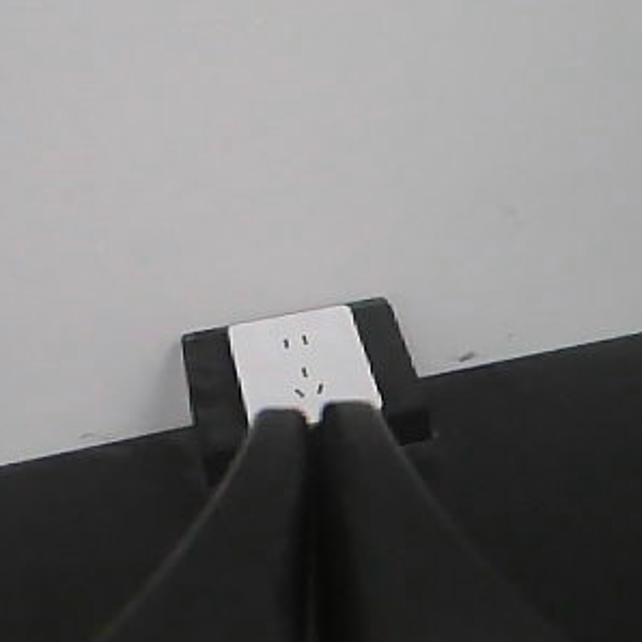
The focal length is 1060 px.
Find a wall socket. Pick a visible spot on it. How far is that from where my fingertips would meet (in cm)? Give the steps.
Where the fingertips would meet: at (313, 476), depth: about 12.0 cm
Wall socket: at (298, 365), depth: about 69.4 cm
Ahead = object depth - fingertip depth = 69.4 - 12.0 = 57.4 cm
Right of the fingertips: about -0.9 cm
Down from the fingertips: about 7.1 cm
Total distance = sqrt(ahead^2 + right^2 + down^2) = sqrt(57.4^2 + (-0.9)^2 + 7.1^2) = 57.8 cm
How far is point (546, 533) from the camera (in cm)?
57.5
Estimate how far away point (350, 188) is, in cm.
72.7
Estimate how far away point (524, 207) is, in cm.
75.9
